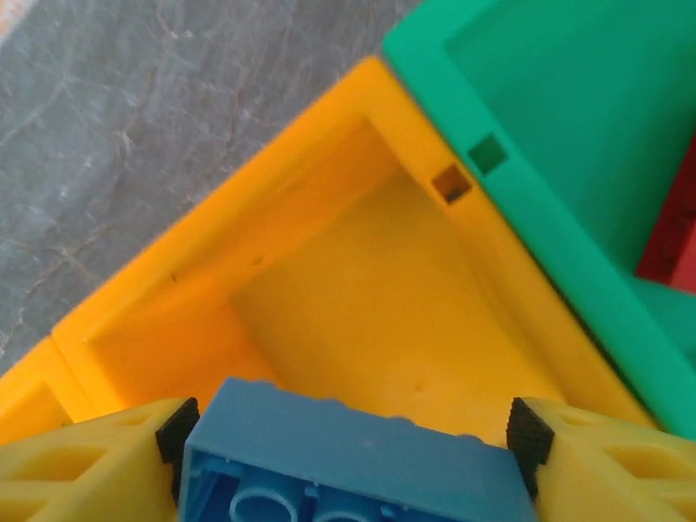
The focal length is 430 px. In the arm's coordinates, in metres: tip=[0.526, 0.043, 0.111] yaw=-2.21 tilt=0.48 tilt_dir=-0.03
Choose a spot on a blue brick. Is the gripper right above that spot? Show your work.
Blue brick: pixel (348, 467)
Going straight down, the gripper lands at: (354, 417)
Offset right in the picture ≈ 0.004 m
Offset up in the picture ≈ 0.001 m
Picture right, in the arm's axes = (cos(yaw), sin(yaw)) = (cos(-2.21), sin(-2.21)) = (-0.597, -0.803)
Picture up, in the arm's axes = (-sin(yaw), cos(yaw)) = (0.803, -0.597)
Move = offset right × picture right + offset up × picture up = 0.004 × (-0.597, -0.803) + 0.001 × (0.803, -0.597) = (-0.002, -0.004) m
New position = tip + move = (0.526, 0.043) + (-0.002, -0.004) = (0.524, 0.039) m
Distance to move = √((-0.002)² + (-0.004)²) = 0.004 m
Lined up (within 0.02 m)? 0.004 < 0.02, so yes
